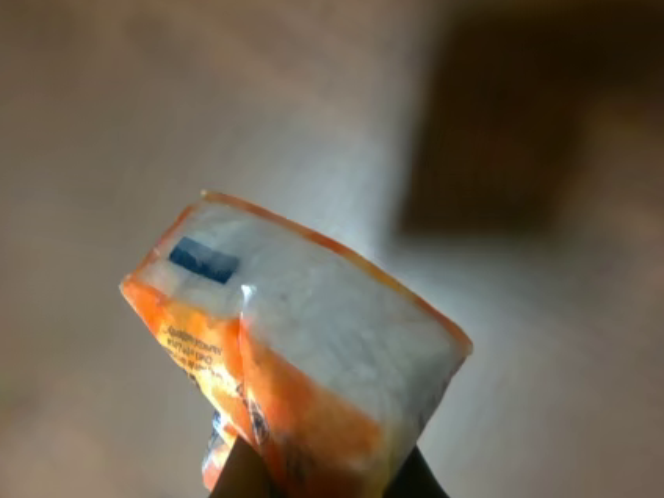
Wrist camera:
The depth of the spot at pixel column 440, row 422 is 17.0 cm.
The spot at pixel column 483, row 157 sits 13.4 cm from the camera.
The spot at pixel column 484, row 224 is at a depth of 14.1 cm.
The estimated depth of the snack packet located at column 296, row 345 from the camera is 7.1 cm.
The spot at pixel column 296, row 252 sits 8.2 cm from the camera.
